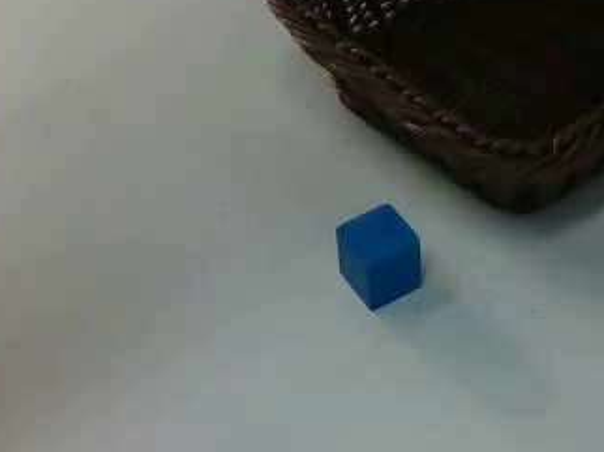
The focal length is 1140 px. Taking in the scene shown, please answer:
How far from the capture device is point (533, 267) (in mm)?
518

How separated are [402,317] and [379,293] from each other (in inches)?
0.58

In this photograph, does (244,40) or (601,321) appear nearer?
(601,321)

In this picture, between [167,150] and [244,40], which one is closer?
[167,150]

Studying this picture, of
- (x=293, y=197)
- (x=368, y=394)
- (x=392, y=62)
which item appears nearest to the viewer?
(x=368, y=394)

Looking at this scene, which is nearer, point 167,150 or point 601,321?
point 601,321

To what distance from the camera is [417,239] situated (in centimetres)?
49.4

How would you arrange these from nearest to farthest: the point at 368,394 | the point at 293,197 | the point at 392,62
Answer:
the point at 368,394, the point at 293,197, the point at 392,62

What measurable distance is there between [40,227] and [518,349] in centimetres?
23.5

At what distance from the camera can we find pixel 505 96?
0.582m

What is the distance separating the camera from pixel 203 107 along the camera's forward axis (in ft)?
1.997

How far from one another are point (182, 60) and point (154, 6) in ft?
0.178

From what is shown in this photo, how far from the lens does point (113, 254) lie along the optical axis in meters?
0.540

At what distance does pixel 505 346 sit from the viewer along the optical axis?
488 mm

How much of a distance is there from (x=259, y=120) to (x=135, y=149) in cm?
6.5

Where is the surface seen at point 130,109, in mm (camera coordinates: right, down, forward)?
(-91, -61, 611)

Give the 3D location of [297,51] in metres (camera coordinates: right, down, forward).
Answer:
(-0.002, -0.096, 0.636)

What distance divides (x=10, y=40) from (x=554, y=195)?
0.324 m

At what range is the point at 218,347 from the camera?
0.497 meters

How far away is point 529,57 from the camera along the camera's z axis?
60.3 cm

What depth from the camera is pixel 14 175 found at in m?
0.581

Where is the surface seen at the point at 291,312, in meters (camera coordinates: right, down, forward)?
(-0.005, 0.039, 0.508)

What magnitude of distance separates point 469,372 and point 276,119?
7.40 inches
